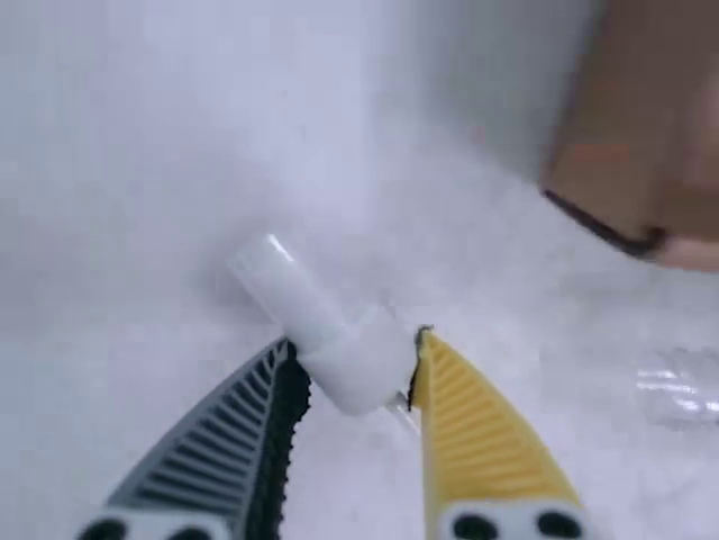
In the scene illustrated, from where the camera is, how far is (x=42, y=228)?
133mm

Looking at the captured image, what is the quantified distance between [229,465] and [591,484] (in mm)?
116

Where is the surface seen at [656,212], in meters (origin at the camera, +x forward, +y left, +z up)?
(0.078, -0.045, 0.009)

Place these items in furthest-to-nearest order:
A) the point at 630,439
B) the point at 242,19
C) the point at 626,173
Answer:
the point at 630,439 > the point at 242,19 > the point at 626,173

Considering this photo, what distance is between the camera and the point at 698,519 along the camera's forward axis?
15.5 centimetres

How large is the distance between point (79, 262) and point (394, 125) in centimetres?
9.0

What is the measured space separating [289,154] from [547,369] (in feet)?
0.29

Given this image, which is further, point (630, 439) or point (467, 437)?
point (630, 439)

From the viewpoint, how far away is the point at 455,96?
0.12 meters

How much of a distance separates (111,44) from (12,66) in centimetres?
2.5

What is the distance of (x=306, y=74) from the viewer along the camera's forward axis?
0.12 m

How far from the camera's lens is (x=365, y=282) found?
0.13m

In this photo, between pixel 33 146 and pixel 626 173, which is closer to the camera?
pixel 626 173

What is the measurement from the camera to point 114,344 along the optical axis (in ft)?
0.47

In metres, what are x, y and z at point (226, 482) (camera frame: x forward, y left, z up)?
(0.084, 0.022, -0.034)

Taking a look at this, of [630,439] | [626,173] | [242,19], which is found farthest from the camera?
[630,439]

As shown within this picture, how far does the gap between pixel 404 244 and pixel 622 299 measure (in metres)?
0.06

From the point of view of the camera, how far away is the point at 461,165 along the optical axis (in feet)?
0.40

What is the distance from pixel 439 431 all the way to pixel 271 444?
3.2 centimetres

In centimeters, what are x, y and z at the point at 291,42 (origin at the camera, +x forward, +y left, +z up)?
(11.7, 1.6, 5.3)

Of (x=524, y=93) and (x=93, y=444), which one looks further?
(x=93, y=444)

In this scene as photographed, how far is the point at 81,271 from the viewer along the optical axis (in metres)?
0.14

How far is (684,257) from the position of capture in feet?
0.26
